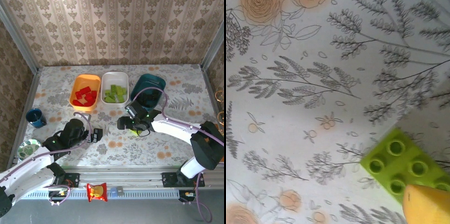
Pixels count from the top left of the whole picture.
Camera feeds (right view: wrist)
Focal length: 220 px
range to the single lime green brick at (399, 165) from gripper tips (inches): 2.8
